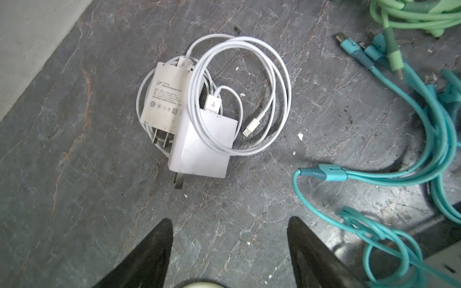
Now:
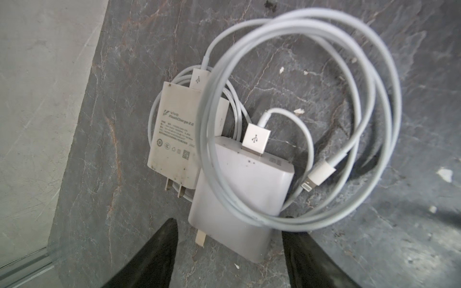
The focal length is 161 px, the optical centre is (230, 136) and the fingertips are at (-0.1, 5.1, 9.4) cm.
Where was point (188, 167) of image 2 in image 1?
[175, 119]
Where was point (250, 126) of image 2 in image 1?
[209, 96]
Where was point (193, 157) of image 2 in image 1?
[180, 112]
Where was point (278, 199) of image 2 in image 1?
[232, 139]
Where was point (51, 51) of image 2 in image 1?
out of view
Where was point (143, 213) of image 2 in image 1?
[107, 159]
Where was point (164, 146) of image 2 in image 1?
[156, 106]
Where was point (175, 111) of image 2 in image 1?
[167, 82]
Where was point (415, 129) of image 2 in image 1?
[292, 113]
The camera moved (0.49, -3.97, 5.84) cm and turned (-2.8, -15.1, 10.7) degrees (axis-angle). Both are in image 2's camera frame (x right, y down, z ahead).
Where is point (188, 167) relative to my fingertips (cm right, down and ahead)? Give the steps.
Same point in image 1: (175, 119)
Lens distortion: small
Corrected for the turn = (175, 119) rotated by (2.8, 15.1, -10.7) degrees = (216, 118)
Disparity in y = 118 - 167 = -49 px
Pixels from centre = 118 - 136 = -18 px
Depth = (focal length * move down - pixels from centre * move ahead) / disparity = (161 * (-3.97) - (-18) * 5.84) / (-49) = (-639.17 - (-105.12)) / (-49) = -534.05 / (-49) = 10.9 cm
Right of the camera ~ -2.9 cm
Down from the camera ~ 1.9 cm
From the fingertips = (right, down, depth) - fingertips = (-2.9, 1.9, 10.9) - (-0.1, 5.1, 9.4) = (-2.8, -3.2, 1.5) cm
Between the fingers? no
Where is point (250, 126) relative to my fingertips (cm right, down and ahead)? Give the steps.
Same point in image 1: (209, 96)
Lens distortion: small, but non-square pixels can throw off triangulation
Depth ~ 9.2 cm
Right of the camera = (x - centre x) * depth / focal length = (250 - 230) * 9.2 / 161 = 1.1 cm
Down from the camera = (y - centre y) * depth / focal length = (126 - 136) * 9.2 / 161 = -0.6 cm
From the fingertips = (right, down, depth) - fingertips = (1.1, -0.6, 9.2) - (-0.1, 5.1, 9.4) = (1.2, -5.7, -0.2) cm
Between the fingers? no
